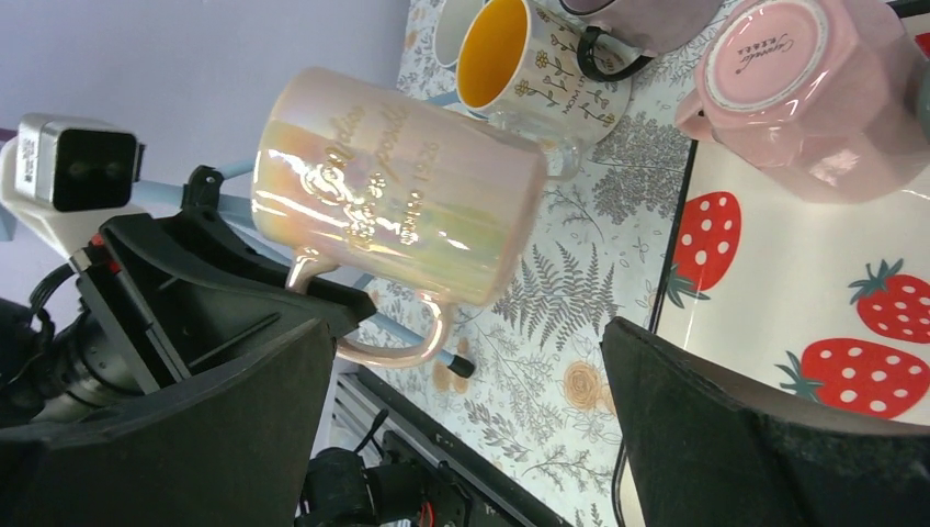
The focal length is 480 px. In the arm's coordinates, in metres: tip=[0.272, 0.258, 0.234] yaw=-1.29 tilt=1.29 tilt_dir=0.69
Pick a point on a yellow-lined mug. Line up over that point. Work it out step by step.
Yellow-lined mug: pixel (524, 87)
Spot straight below the gripper: (781, 345)
Gap right in the picture ~ -0.097 m
Gap up in the picture ~ 0.179 m
Picture right, in the arm's axes = (cos(yaw), sin(yaw)) = (cos(-1.29), sin(-1.29)) = (0.277, -0.961)
Picture up, in the arm's axes = (-sin(yaw), cos(yaw)) = (0.961, 0.277)
Move = gap right * picture right + gap up * picture up = -0.097 * (0.277, -0.961) + 0.179 * (0.961, 0.277) = (0.145, 0.143) m
New position = tip + move = (0.272, 0.258) + (0.145, 0.143) = (0.417, 0.401) m
Distance to move = sqrt(0.145**2 + 0.143**2) = 0.204 m
Lined up before moving (within 0.02 m)? 0.204 >= 0.02, so no
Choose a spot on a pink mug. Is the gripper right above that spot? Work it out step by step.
Pink mug: pixel (802, 98)
Spot straight below the gripper: (781, 345)
Gap right in the picture ~ 0.063 m
Gap up in the picture ~ 0.090 m
Picture right, in the arm's axes = (cos(yaw), sin(yaw)) = (cos(-1.29), sin(-1.29)) = (0.277, -0.961)
Picture up, in the arm's axes = (-sin(yaw), cos(yaw)) = (0.961, 0.277)
Move = gap right * picture right + gap up * picture up = 0.063 * (0.277, -0.961) + 0.090 * (0.961, 0.277) = (0.104, -0.036) m
New position = tip + move = (0.272, 0.258) + (0.104, -0.036) = (0.376, 0.222) m
Distance to move = sqrt(0.104**2 + (-0.036)**2) = 0.110 m
Lined up (within 0.02 m)? 0.110 >= 0.02, so no
